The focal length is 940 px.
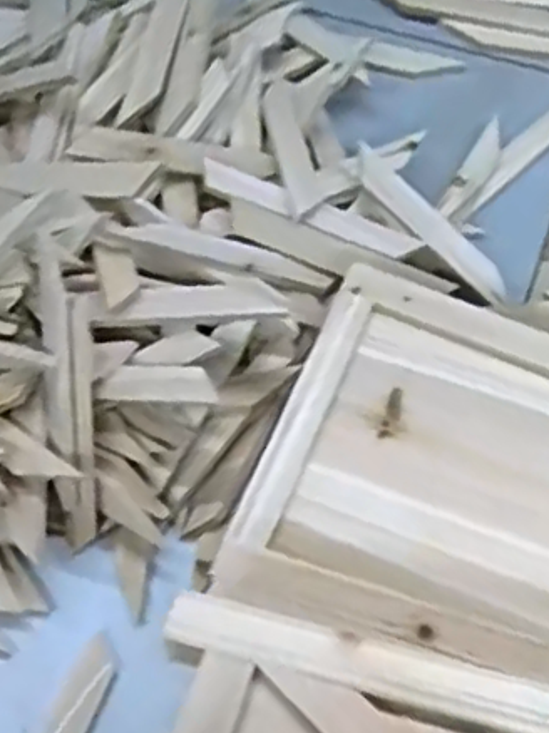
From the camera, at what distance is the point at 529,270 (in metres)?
0.799

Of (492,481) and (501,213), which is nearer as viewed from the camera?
(492,481)

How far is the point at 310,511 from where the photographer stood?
0.632 m

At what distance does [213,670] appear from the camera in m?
0.500

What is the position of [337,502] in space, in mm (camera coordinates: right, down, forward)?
(42, 92, 629)

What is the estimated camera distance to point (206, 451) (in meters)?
0.744

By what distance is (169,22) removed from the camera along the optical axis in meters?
0.837

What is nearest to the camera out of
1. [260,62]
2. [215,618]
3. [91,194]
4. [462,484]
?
[215,618]

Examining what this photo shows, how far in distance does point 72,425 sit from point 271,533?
17.9 centimetres

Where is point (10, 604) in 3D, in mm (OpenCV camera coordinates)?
(-200, 182, 728)

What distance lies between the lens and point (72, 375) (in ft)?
2.279

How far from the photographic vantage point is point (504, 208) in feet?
2.701

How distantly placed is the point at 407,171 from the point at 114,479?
36.7 cm

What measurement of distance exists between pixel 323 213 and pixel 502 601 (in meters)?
0.346

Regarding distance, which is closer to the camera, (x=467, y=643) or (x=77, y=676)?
(x=467, y=643)

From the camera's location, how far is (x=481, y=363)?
676 mm

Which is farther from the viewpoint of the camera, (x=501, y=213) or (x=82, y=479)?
(x=501, y=213)

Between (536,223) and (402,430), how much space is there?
0.897ft

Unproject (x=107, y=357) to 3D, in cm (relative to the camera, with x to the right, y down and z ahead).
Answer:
(-12.4, -0.7, 70.9)

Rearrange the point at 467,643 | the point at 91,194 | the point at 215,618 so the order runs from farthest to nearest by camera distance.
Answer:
the point at 91,194, the point at 467,643, the point at 215,618

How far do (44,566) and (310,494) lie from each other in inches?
9.01

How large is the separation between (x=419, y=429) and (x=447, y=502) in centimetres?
5.5

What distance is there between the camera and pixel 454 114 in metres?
0.858
